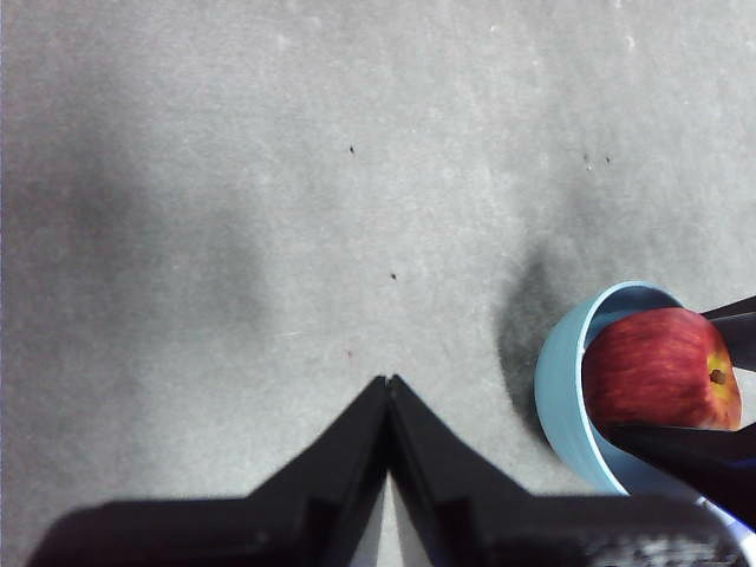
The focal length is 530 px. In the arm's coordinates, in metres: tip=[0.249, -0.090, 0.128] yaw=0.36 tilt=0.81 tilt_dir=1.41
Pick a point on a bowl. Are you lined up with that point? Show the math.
Bowl: pixel (561, 391)
Where the gripper would land if lowered straight down: (260, 424)
Offset right in the image: about 0.138 m
Offset up in the image: about 0.017 m
Image right, in the arm's axes = (cos(yaw), sin(yaw)) = (cos(0.36), sin(0.36)) = (0.936, 0.352)
Image up, in the arm's axes = (-sin(yaw), cos(yaw)) = (-0.352, 0.936)
Move = offset right * image right + offset up * image up = 0.138 * (0.936, 0.352) + 0.017 * (-0.352, 0.936) = (0.123, 0.064) m
Goal = tip + move = (0.249, -0.090) + (0.123, 0.064) = (0.372, -0.026) m
Length of the move = sqrt(0.123^2 + 0.064^2) = 0.139 m
Lined up (within 0.02 m)? 0.139 >= 0.02, so no
